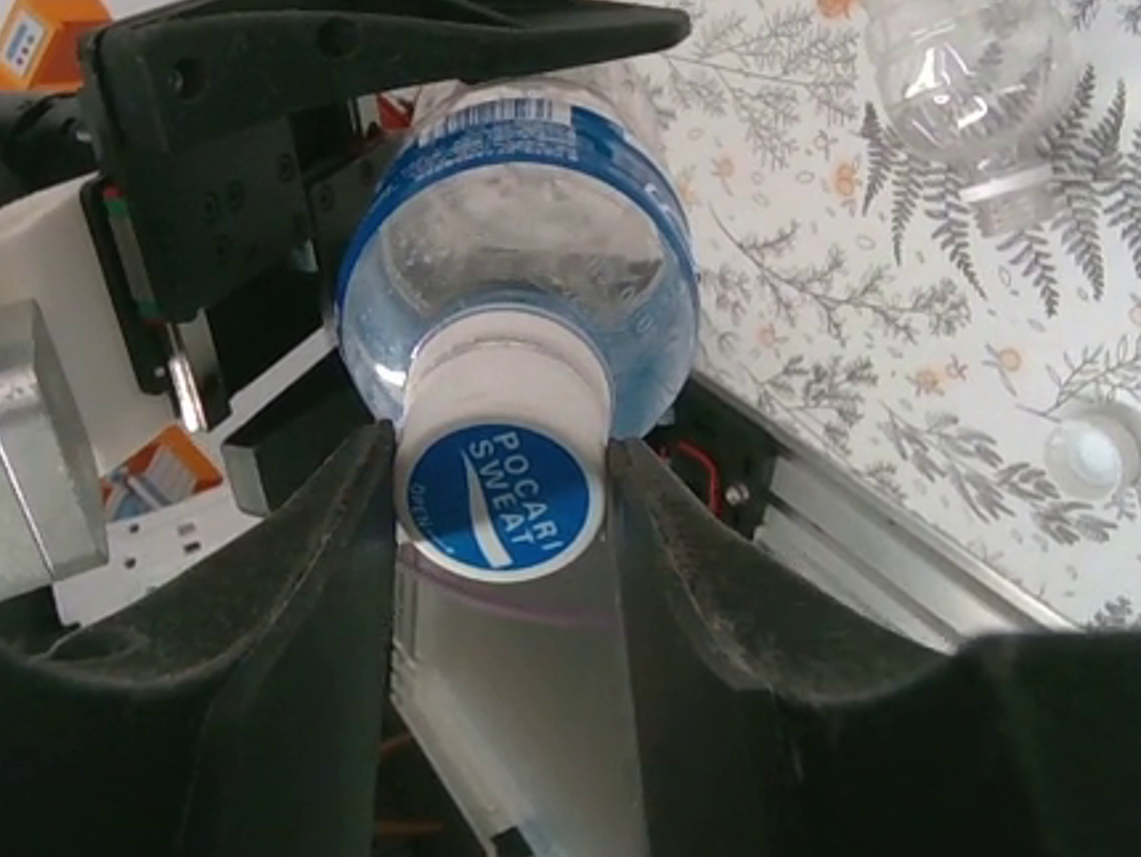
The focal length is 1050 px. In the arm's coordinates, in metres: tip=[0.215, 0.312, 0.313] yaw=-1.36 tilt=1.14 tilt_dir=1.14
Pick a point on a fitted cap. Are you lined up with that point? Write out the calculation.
Fitted cap: pixel (500, 486)
Going straight down, the gripper lands at: (502, 448)
Offset right in the image ≈ 0.009 m
Offset up in the image ≈ -0.001 m
Image right, in the arm's axes = (cos(yaw), sin(yaw)) = (cos(-1.36), sin(-1.36)) = (0.209, -0.978)
Image up, in the arm's axes = (-sin(yaw), cos(yaw)) = (0.978, 0.209)
Move = offset right × image right + offset up × image up = 0.009 × (0.209, -0.978) + (-0.001) × (0.978, 0.209) = (0.001, -0.009) m
Goal = tip + move = (0.215, 0.312) + (0.001, -0.009) = (0.216, 0.303) m
Distance to move = √(0.001² + (-0.009)²) = 0.009 m
Lined up (within 0.02 m)? 0.009 < 0.02, so yes
